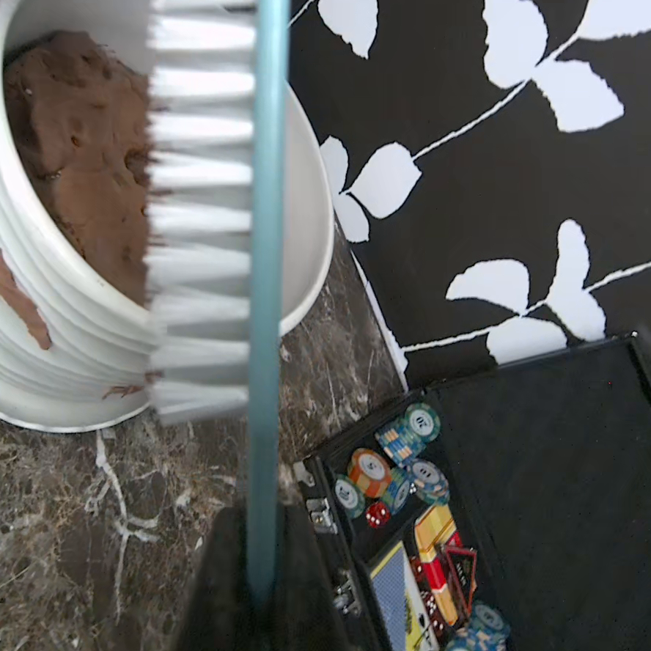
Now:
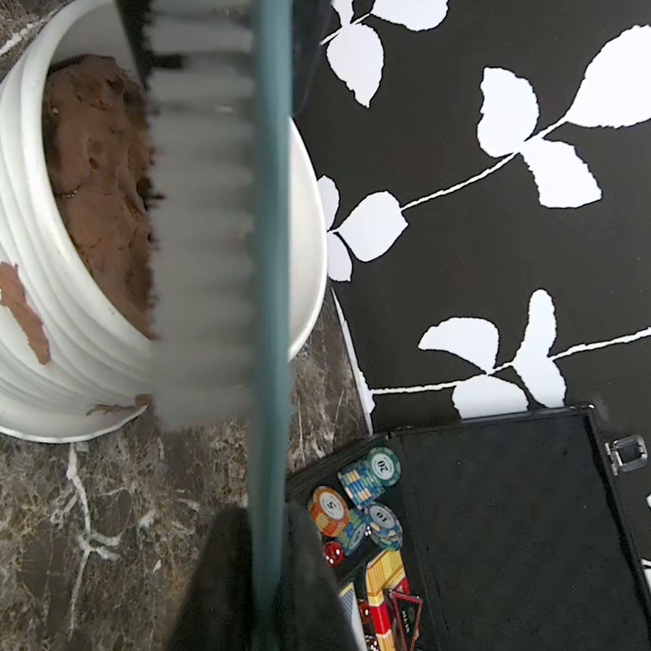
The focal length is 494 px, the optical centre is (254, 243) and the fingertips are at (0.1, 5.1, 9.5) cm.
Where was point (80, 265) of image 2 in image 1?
[60, 238]
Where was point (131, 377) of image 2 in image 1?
[139, 353]
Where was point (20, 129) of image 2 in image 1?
out of view
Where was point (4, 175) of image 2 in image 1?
out of view
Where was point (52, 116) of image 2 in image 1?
[26, 97]
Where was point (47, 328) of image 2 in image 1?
[42, 312]
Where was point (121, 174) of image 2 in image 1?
[106, 149]
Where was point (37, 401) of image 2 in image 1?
[54, 391]
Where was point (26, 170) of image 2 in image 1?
out of view
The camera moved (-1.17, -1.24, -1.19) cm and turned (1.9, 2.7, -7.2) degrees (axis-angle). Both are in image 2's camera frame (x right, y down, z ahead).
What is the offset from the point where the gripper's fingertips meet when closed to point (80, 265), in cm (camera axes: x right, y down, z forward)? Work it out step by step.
In image 1: (60, 238)
Lens distortion: small
With the camera's turn undone = (60, 238) rotated by (-1.9, -2.7, 7.2) degrees = (34, 228)
Shift in x = 34 − 80 = -46 px
Pixels from centre = 34 − 254 = -220 px
Depth = (focal length × move right − pixels from centre × move ahead) / shift = (494 × (-1.17) − (-220) × (-1.19)) / (-46) = (-577.98 − 261.8) / (-46) = -839.78 / (-46) = 18.3 cm
Right of the camera = (x − centre x) × depth / focal length = (80 − 254) × 18.3 / 494 = -6.4 cm
Down from the camera = (y − centre y) × depth / focal length = (265 − 243) × 18.3 / 494 = 0.8 cm
Offset = (right, down, depth) − fingertips = (-6.4, 0.8, 18.3) − (0.1, 5.1, 9.5) = (-6.5, -4.3, 8.8) cm
Would the fingertips close on that exact spot? no
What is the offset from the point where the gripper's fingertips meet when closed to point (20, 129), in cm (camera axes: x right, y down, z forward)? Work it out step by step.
In image 1: out of view, so can't triangulate
Depth ≈ 18.7 cm
Right of the camera ≈ -8.9 cm
Down from the camera ≈ -4.1 cm
Offset = (right, down, depth) − fingertips = (-8.9, -4.1, 18.7) − (0.1, 5.1, 9.5) = (-9.0, -9.2, 9.2) cm
Would the fingertips close on that exact spot? no
